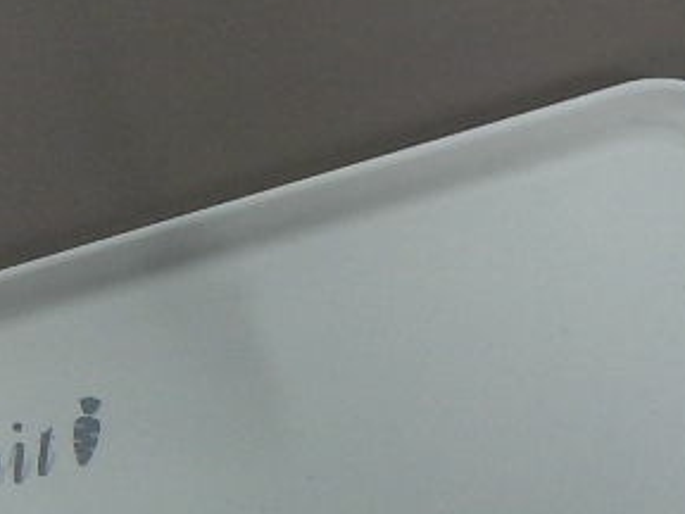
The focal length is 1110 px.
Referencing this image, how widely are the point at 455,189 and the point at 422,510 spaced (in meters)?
0.083

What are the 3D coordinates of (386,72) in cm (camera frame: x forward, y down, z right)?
(30.0, -5.0, 1.2)

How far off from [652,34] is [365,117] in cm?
8.2

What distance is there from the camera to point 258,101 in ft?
0.995

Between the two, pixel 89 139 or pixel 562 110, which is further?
pixel 89 139

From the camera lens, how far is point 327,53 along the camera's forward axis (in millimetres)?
302

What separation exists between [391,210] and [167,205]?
0.060m

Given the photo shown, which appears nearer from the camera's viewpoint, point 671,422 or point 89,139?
point 671,422

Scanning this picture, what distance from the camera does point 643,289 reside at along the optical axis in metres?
0.288

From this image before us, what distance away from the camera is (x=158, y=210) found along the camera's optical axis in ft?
0.999

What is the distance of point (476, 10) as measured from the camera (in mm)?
298

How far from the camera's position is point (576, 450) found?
0.943 feet

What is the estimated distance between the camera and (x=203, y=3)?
1.005 feet

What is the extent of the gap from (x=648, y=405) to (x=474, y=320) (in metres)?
0.050

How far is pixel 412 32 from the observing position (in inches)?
11.80

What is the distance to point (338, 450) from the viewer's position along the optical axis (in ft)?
0.966

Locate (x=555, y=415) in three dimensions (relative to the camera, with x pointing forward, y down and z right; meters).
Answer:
(0.289, 0.041, 0.055)

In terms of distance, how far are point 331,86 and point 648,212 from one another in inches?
3.62

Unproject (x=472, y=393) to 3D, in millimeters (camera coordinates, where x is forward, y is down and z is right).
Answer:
(291, 35, 34)
